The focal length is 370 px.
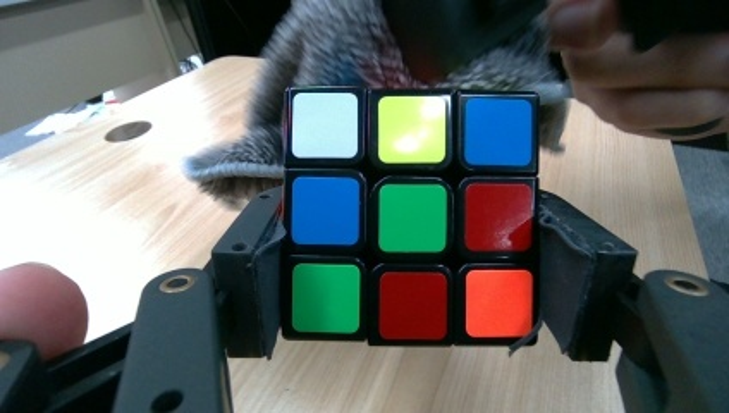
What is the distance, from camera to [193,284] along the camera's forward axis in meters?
0.071

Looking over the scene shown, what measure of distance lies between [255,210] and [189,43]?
196.7cm

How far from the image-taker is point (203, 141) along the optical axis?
1.232ft

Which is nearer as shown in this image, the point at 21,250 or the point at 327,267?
the point at 327,267

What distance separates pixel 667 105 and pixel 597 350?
0.116 metres

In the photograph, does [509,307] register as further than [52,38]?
No

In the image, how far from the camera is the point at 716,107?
13.6cm

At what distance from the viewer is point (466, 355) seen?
7.03 inches

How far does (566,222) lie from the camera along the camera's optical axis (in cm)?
8.2

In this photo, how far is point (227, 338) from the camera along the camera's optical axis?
77mm

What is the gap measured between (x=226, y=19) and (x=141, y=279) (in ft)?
4.362

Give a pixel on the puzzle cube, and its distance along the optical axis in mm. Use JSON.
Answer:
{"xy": [411, 215], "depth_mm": 88}

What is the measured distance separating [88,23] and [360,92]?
5.826 feet

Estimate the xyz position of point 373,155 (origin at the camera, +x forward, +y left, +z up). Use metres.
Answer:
(0.088, -0.003, 0.012)

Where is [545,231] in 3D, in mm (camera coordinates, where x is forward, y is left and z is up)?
(85, -42, -6)

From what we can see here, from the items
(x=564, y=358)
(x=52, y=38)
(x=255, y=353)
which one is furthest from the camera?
(x=52, y=38)

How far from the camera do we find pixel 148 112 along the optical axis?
449 mm

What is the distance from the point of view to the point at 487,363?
175 mm
